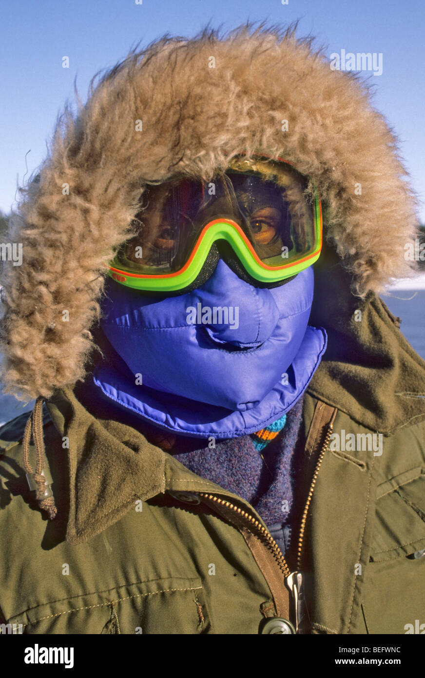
- Any idea how wide the purple face mask is?
Options: 41mm | 87mm | 187mm
- 187mm
- What's the distance to the ski goggles from the camera position?
Options: 776mm | 255mm | 370mm | 536mm
- 536mm
- Please check if the drawstring cord's width goes beyond 30mm.
Options: No | Yes
- No
- depth of the metal zipper
Options: 542mm | 973mm
- 542mm
- How much does the green goggle frame measure along its longest side?
Options: 39mm | 169mm | 81mm
- 169mm
